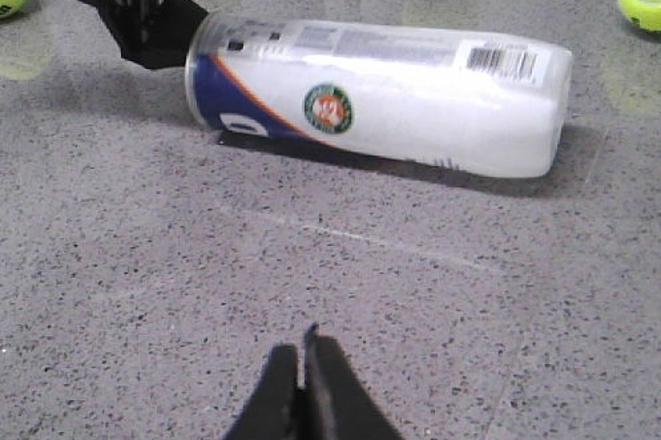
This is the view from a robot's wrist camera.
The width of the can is 6.9 cm.
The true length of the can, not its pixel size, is 20.7 cm.
